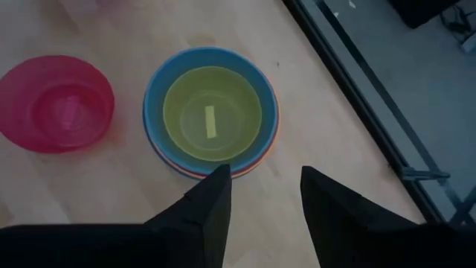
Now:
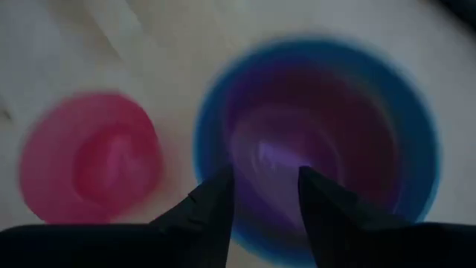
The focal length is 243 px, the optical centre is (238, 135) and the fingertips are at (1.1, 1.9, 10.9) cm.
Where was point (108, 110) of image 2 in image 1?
[68, 70]
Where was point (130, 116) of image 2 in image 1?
[88, 77]
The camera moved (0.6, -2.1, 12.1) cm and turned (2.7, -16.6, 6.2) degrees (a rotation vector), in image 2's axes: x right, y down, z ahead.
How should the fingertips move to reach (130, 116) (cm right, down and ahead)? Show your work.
Match in image 1: (88, 77)
Lens distortion: small
Corrected for the turn = (88, 77) rotated by (-2.7, 16.6, -6.2) degrees = (169, 106)
Parallax in x = 169 − 130 = 39 px
Pixels from centre = 169 − 238 = -69 px
Depth = (focal length × move right − pixels from centre × move ahead) ÷ parallax = (243 × 0.6 − (-69) × 12.1) ÷ 39 = (145.8 − (-834.9)) ÷ 39 = 980.7 ÷ 39 = 25.1 cm
Right of the camera = (x − centre x) × depth ÷ focal length = (130 − 238) × 25.1 ÷ 243 = -11.2 cm
Down from the camera = (y − centre y) × depth ÷ focal length = (116 − 135) × 25.1 ÷ 243 = -2.0 cm
From the fingertips = (right, down, depth) − fingertips = (-11.2, -2.0, 25.1) − (1.1, 1.9, 10.9) = (-12.3, -3.9, 14.2) cm
Would the fingertips close on that exact spot? no
